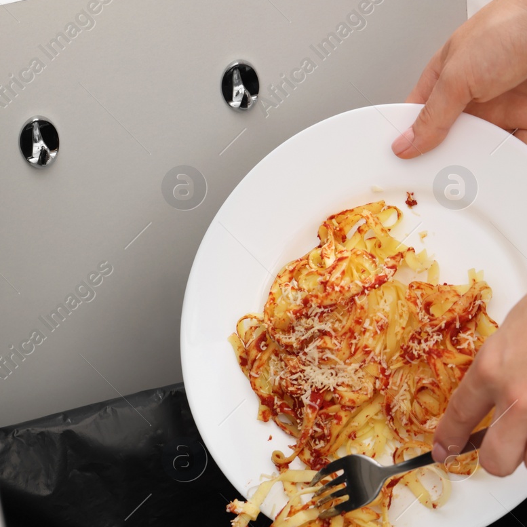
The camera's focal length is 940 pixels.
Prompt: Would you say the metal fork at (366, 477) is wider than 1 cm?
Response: yes

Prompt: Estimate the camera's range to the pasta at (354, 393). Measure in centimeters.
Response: 51.9 cm

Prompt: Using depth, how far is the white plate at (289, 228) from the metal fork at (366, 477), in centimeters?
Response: 14.5 cm

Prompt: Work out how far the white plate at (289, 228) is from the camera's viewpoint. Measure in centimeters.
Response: 53.1 cm

